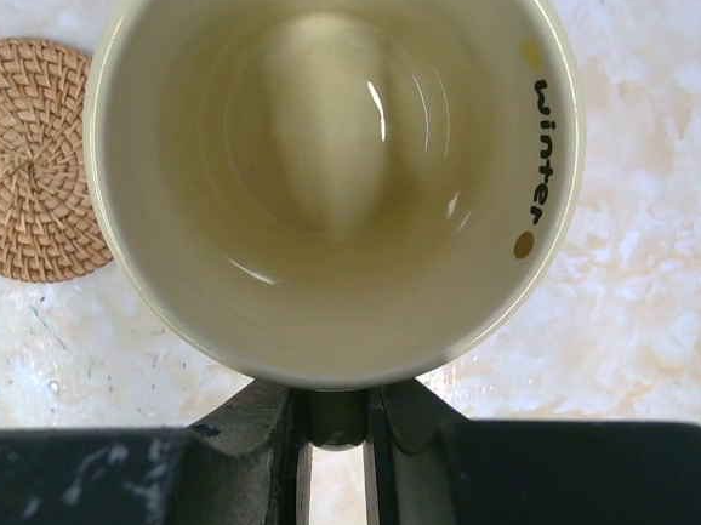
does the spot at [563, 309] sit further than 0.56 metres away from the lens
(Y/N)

N

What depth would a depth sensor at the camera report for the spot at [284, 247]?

0.141 metres

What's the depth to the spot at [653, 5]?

0.208 metres

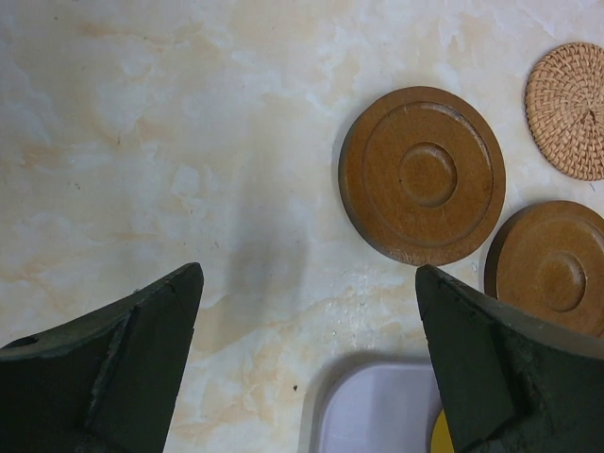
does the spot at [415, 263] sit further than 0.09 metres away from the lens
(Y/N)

Y

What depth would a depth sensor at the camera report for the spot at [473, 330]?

0.097 metres

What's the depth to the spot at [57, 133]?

0.185 metres

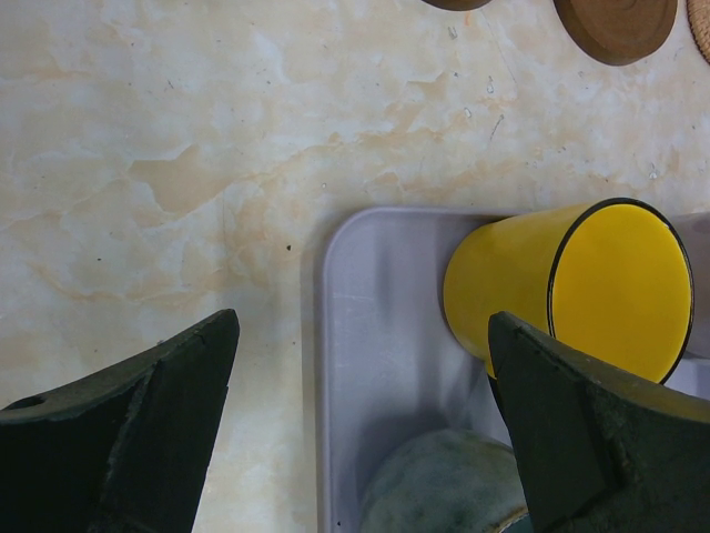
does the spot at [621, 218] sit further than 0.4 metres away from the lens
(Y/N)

N

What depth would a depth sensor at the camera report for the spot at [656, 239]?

0.196 metres

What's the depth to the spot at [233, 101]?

0.206 metres

